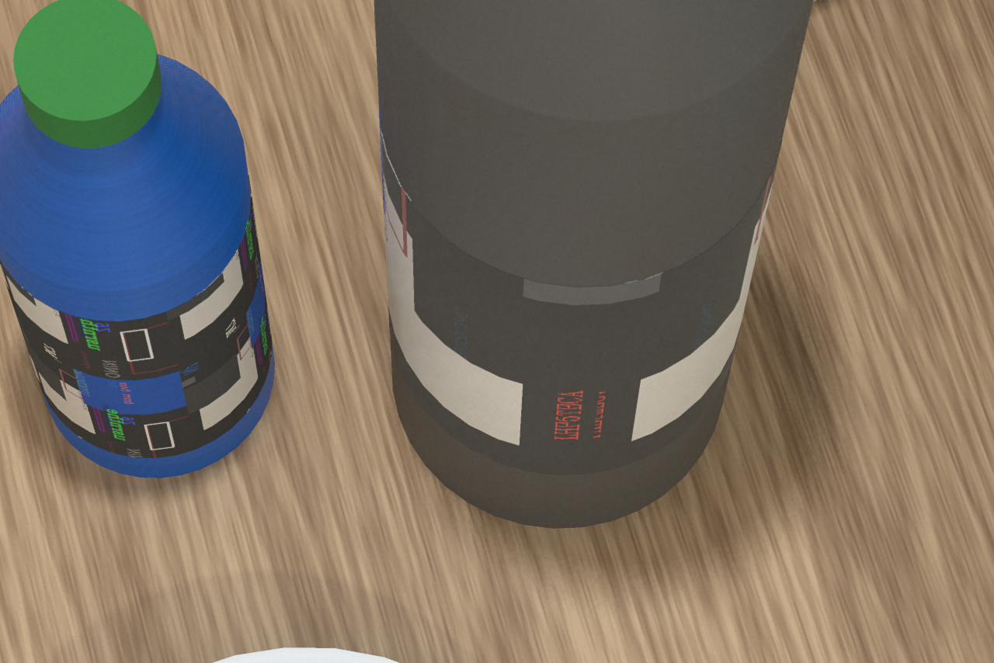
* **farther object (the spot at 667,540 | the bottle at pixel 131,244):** The spot at 667,540.
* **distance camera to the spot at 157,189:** 66.2 cm.
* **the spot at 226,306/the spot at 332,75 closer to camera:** The spot at 226,306.
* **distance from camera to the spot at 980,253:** 81.4 cm.
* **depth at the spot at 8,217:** 67.3 cm.
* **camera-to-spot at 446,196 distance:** 62.4 cm.
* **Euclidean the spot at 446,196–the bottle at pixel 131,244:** 8.3 cm.
